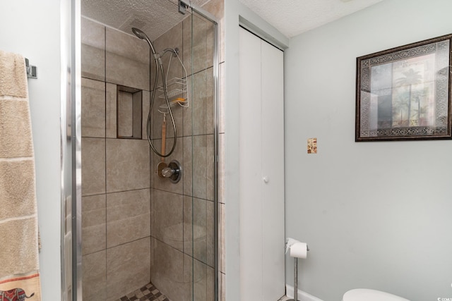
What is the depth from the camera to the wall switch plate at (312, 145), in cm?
171.8
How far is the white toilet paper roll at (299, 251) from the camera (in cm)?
155.8
